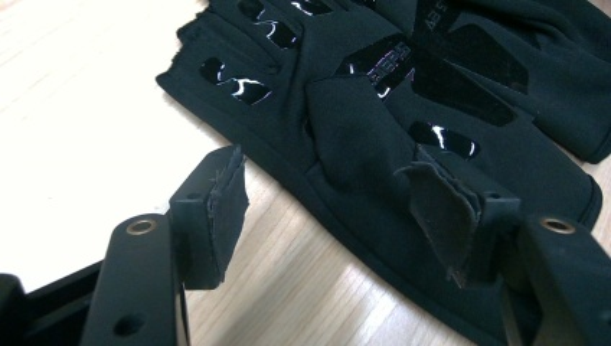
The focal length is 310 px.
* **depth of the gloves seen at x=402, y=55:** 5.9 inches.
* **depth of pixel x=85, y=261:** 4.3 inches.
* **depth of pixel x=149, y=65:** 5.4 inches.
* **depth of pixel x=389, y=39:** 5.9 inches.
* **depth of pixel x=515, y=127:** 5.8 inches.
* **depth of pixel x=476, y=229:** 2.8 inches.
